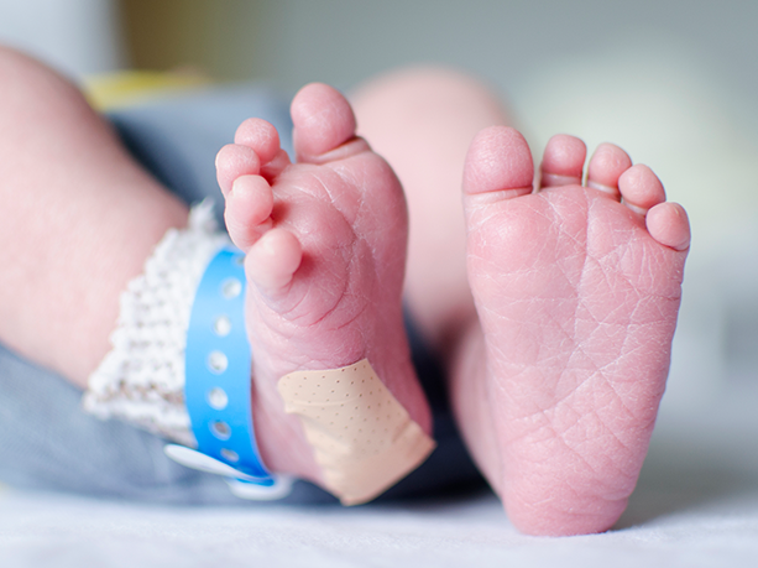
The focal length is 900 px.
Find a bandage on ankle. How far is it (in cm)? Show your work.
Pixel: (355, 430)
Endpoints: (302, 371), (400, 478)
Size in the image = sqrt((400 - 302)^2 + (478 - 371)^2) = 145 px
Physical size: about 2.7 cm
Depth = focal length * physical size / size in the image = 900 * 2.7 / 145 = 16.8 cm
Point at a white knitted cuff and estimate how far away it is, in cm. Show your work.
Pixel: (157, 334)
Endpoints: (130, 421), (204, 201)
Size in the image = sqrt((204 - 130)^2 + (421 - 201)^2) = 232 px
Physical size: about 4.5 cm
Depth = focal length * physical size / size in the image = 900 * 4.5 / 232 = 17.5 cm
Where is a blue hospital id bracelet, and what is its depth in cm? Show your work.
Pixel: (223, 385)
Endpoints: (218, 251), (235, 494)
Size in the image = sqrt((235 - 218)^2 + (494 - 251)^2) = 244 px
Physical size: about 4.6 cm
Depth = focal length * physical size / size in the image = 900 * 4.6 / 244 = 17.0 cm
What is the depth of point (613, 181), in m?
0.164
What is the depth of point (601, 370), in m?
0.161
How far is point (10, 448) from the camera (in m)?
0.211
